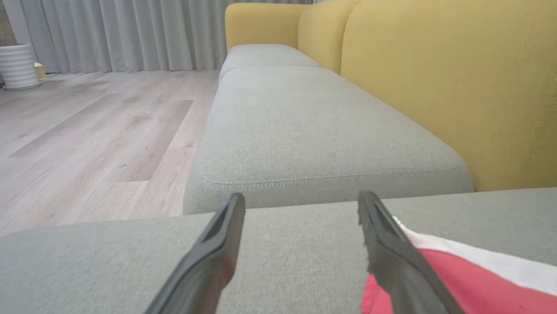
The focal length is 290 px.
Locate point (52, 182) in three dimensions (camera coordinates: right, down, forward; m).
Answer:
(-0.881, 0.102, 1.151)

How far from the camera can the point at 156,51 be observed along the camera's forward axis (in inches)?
134.61

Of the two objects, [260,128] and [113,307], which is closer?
[113,307]

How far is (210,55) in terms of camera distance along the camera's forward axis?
11.510 feet

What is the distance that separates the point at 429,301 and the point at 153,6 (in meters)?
3.82

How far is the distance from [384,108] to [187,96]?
1.94m

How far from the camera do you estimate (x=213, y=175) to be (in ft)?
1.65

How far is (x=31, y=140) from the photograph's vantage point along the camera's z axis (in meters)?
1.55

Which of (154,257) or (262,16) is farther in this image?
(262,16)

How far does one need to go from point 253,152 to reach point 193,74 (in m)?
3.01

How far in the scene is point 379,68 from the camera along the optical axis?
1.04 metres

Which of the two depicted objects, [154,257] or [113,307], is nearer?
[113,307]

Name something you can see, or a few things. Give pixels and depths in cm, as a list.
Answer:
- white planter (14, 65): 259.7 cm
- yellow backrest (510, 81): 49.9 cm
- wooden floor (70, 134): 163.1 cm

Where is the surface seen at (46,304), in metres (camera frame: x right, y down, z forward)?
(-0.188, 0.120, 0.230)

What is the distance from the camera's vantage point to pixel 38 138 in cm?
158.3

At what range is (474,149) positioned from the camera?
0.58 meters

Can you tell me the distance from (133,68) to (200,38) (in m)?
0.85

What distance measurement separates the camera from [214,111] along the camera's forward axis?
2.746 feet
